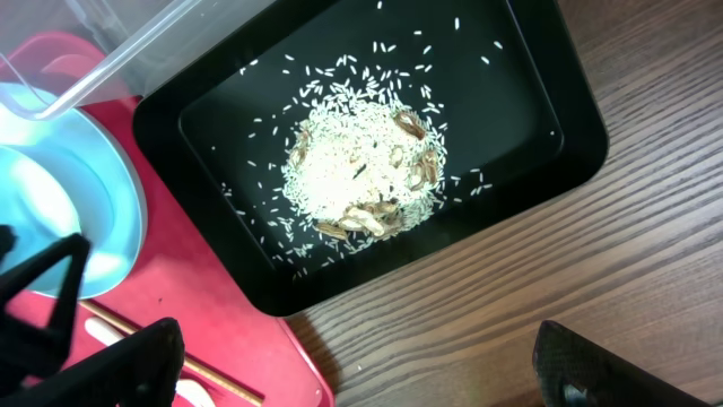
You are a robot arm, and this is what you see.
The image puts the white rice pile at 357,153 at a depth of 11in.
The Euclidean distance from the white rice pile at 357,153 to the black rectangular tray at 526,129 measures 5in.
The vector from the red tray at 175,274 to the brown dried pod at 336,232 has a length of 6in.
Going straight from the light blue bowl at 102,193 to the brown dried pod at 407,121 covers 10in.
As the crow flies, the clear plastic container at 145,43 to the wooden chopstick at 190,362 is 12in.
